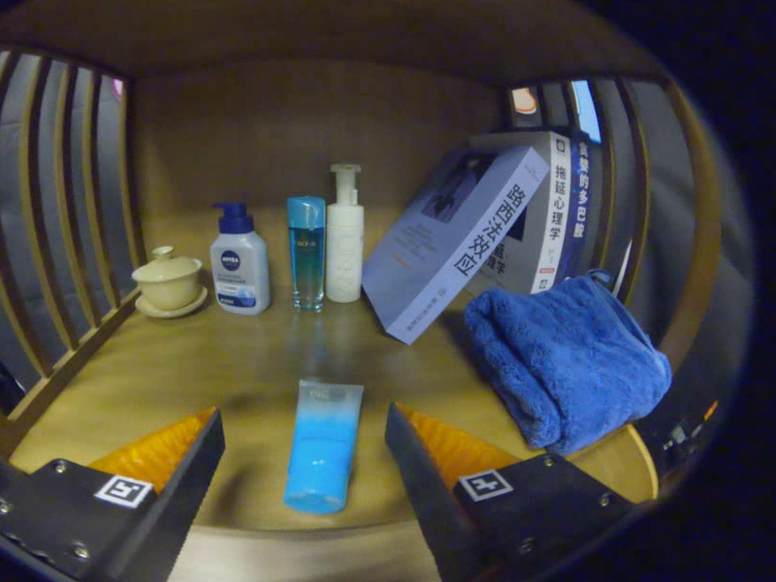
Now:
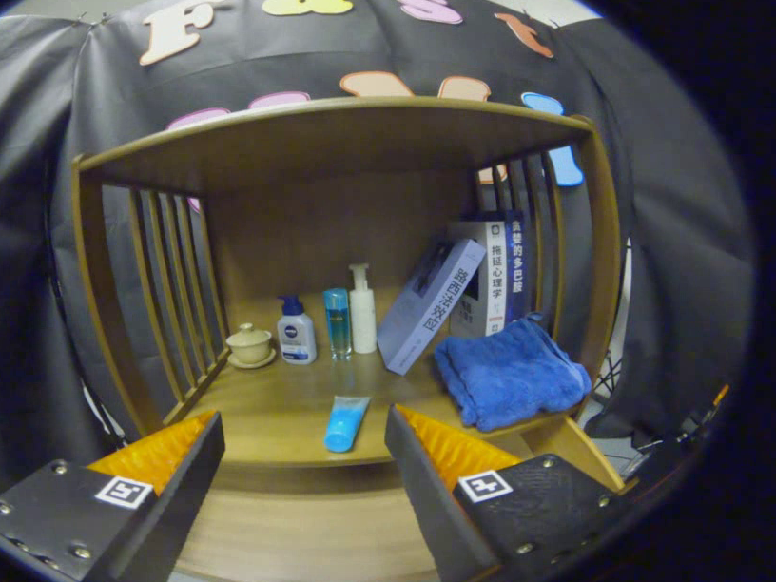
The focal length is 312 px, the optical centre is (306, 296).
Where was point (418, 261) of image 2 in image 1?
[429, 177]
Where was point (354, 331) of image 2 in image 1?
[330, 266]
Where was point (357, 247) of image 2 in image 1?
[340, 151]
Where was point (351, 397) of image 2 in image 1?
[327, 385]
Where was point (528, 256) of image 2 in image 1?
[594, 192]
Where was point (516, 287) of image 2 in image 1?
[577, 231]
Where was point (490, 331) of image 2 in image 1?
[537, 288]
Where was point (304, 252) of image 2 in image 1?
[263, 147]
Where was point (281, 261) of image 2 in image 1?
[226, 160]
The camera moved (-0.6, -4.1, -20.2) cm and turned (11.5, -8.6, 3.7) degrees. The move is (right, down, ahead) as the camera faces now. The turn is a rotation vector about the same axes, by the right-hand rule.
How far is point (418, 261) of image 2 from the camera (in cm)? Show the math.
In image 1: (429, 177)
Lens distortion: too large to triangulate
Depth ≈ 57.6 cm
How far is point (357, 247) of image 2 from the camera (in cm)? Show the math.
In image 1: (340, 151)
Lens distortion: too large to triangulate
Depth ≈ 57.9 cm
